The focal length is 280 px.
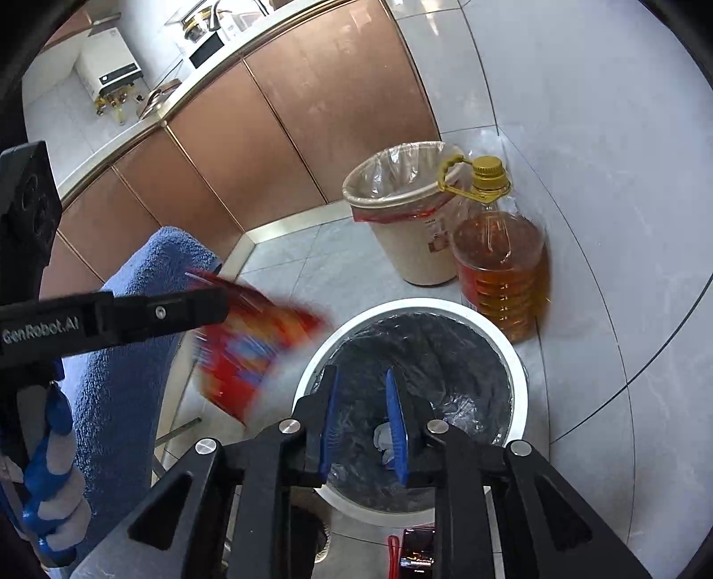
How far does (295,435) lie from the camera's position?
70mm

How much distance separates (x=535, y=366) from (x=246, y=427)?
685mm

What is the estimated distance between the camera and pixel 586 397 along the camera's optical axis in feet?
0.714

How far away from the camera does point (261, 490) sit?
4.8 centimetres

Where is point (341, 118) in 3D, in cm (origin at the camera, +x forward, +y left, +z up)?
(69.2, 6.6, 55.6)

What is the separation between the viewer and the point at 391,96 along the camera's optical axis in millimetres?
615

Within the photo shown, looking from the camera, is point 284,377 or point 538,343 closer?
point 538,343

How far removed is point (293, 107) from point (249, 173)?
1.062 feet

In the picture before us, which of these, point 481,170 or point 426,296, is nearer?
point 481,170

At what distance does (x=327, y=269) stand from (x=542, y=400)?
2.301ft

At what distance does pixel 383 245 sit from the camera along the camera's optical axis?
60.6 centimetres

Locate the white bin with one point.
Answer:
(312, 361)

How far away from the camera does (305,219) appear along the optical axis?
1.047 m

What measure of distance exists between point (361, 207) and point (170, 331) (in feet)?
1.507

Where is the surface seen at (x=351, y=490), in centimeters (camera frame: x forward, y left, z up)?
(22.5, 1.2, -18.5)

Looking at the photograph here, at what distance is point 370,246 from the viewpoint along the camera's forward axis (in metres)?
0.850

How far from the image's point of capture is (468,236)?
394mm

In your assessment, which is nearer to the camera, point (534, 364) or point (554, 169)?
point (554, 169)
